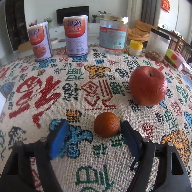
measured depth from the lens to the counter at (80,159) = 8.9 centimetres.
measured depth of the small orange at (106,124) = 9.5 centimetres.
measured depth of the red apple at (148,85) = 10.8 centimetres.
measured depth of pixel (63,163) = 8.3 centimetres.
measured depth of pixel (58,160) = 8.5 centimetres.
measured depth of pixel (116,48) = 24.0 centimetres.
